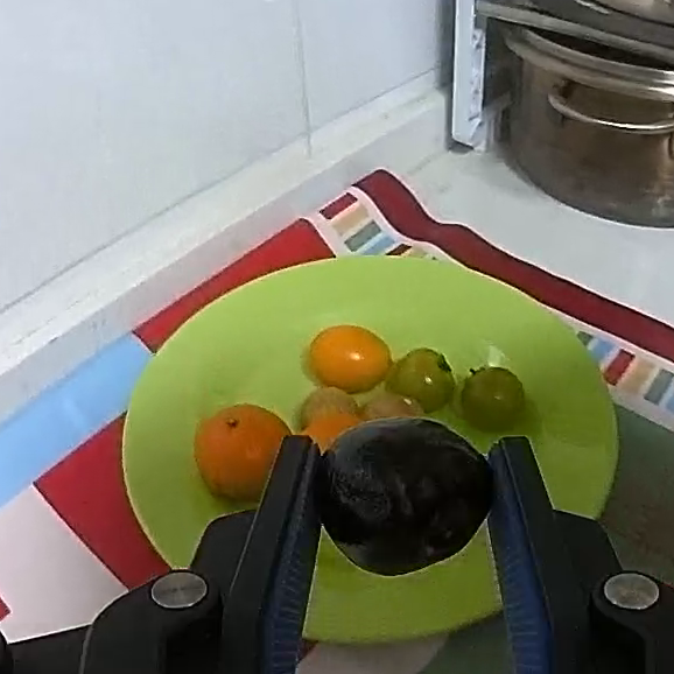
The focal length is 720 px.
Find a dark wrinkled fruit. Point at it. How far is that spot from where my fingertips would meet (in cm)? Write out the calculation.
Where the fingertips would meet: pixel (402, 461), depth ~ 13.1 cm
Dark wrinkled fruit: pixel (401, 496), depth ~ 10.5 cm
Ahead = object depth - fingertip depth = 10.5 - 13.1 = -2.6 cm
Right of the fingertips ~ 0.0 cm
Down from the fingertips ~ -0.1 cm
Total distance = sqrt(ahead**2 + right**2 + down**2) = sqrt((-2.6)**2 + 0.0**2 + (-0.1)**2) = 2.6 cm
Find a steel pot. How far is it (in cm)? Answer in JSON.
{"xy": [660, 133], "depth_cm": 40.6}
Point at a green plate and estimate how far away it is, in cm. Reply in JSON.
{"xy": [239, 349], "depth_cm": 35.3}
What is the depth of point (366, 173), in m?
0.468
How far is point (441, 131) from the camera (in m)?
0.522
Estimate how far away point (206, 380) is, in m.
0.335
